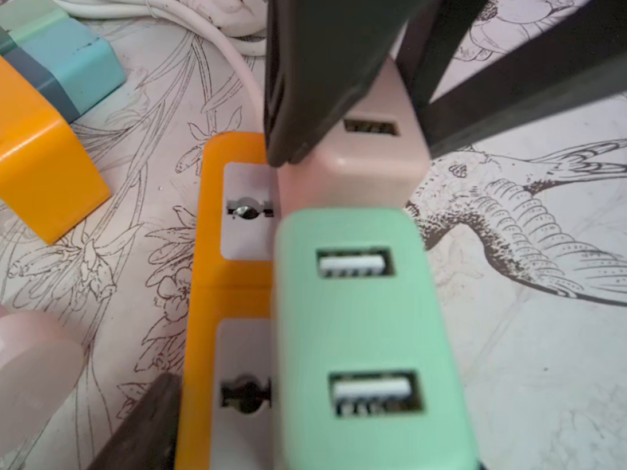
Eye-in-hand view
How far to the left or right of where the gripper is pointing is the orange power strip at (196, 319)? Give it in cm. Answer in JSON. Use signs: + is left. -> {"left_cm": 2.1}
